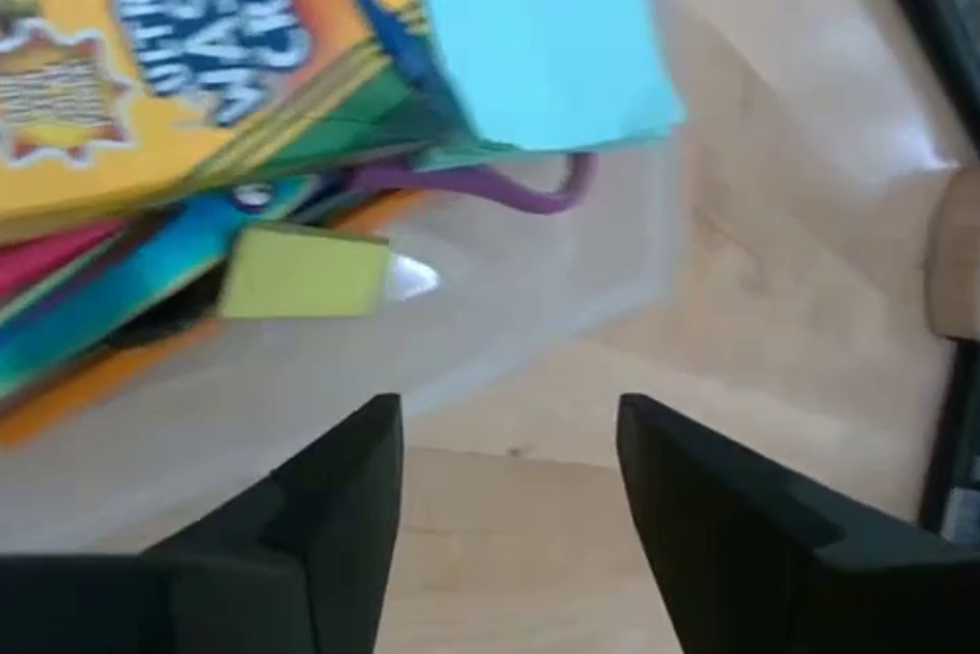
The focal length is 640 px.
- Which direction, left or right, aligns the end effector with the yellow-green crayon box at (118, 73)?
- Left
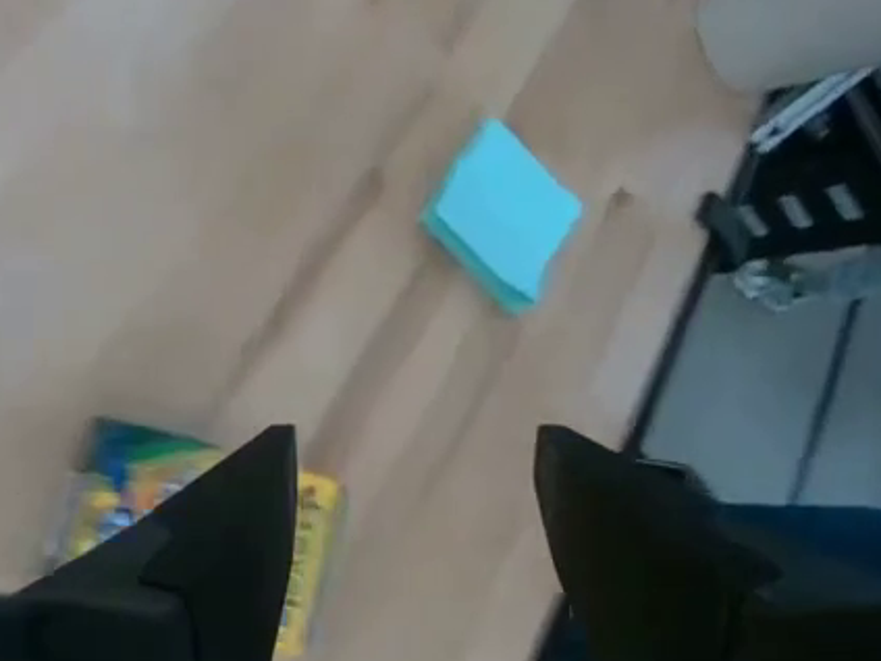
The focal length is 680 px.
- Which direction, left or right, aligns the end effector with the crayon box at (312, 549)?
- Left
